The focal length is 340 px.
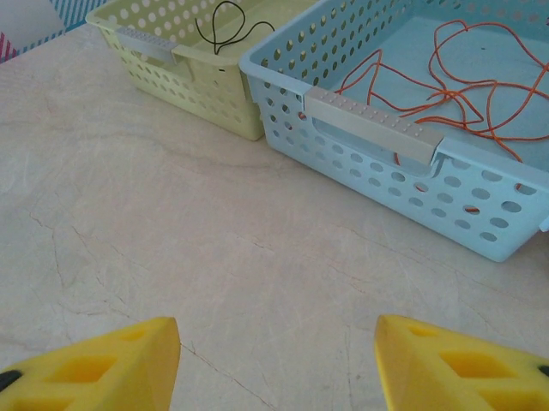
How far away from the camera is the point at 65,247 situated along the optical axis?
260mm

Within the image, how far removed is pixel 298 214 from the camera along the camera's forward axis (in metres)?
0.250

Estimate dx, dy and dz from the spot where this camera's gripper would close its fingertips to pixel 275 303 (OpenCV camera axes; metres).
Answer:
(0.002, 0.025, 0.118)

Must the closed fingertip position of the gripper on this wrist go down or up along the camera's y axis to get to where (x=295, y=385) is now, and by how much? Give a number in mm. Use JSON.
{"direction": "down", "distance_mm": 62}

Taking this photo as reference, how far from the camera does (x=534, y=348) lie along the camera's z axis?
6.91 inches

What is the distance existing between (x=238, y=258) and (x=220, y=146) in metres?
0.118

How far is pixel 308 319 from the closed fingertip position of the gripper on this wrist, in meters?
0.115

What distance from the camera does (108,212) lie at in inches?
10.85

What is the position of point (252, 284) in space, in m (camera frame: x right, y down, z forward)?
(-0.012, 0.051, 0.220)

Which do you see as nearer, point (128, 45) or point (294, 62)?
point (294, 62)

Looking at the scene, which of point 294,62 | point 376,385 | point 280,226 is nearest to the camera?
point 376,385

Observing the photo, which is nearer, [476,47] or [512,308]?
[512,308]

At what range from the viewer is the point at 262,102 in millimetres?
247

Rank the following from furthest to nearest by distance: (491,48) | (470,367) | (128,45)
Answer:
1. (491,48)
2. (128,45)
3. (470,367)

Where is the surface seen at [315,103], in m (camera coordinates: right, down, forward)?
(0.026, -0.060, 0.194)

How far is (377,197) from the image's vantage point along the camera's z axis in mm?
237

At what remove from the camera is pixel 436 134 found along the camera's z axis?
6.46 inches

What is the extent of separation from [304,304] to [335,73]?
22.6 centimetres

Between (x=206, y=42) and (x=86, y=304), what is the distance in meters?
0.345

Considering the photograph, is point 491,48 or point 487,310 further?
point 491,48

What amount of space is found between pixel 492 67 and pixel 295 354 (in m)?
0.321

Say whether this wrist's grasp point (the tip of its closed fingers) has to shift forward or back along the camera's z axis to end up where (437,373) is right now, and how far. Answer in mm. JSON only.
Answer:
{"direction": "back", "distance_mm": 32}

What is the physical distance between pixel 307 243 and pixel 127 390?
0.178 m

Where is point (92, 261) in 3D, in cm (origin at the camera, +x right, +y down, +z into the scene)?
(-13.2, 4.1, 24.8)

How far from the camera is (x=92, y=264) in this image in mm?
247

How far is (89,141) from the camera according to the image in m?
0.339

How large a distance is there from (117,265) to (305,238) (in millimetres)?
138
